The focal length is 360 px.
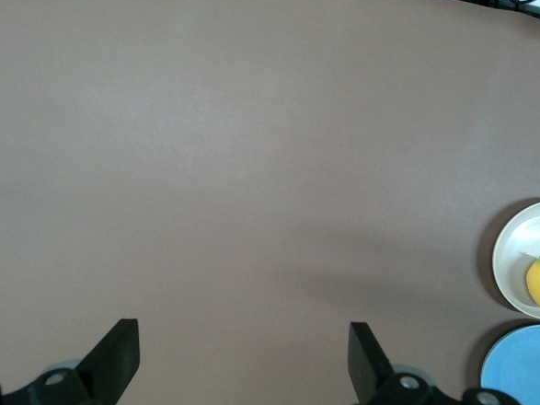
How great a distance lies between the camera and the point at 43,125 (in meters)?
0.602

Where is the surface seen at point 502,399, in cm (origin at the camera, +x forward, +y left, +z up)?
(9.4, -6.2, -5.2)

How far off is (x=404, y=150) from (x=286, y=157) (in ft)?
0.644

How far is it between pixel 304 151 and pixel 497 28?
1.212 ft

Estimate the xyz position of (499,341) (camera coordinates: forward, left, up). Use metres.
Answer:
(0.593, -0.385, -0.232)

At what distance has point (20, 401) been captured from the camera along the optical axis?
104 millimetres

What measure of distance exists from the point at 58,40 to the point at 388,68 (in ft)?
1.813

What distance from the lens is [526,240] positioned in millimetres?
592

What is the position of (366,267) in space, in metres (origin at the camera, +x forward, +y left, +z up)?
(0.609, -0.165, -0.111)

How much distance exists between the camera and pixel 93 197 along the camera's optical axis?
0.610m

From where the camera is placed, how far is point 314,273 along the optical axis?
0.611m

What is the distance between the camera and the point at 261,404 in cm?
62.9

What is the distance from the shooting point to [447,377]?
2.033 ft

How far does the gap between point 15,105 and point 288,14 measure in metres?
0.487

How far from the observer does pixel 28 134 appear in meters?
0.604

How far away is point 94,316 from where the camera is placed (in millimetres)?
624

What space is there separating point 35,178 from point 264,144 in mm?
401

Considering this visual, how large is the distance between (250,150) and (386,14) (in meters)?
0.313
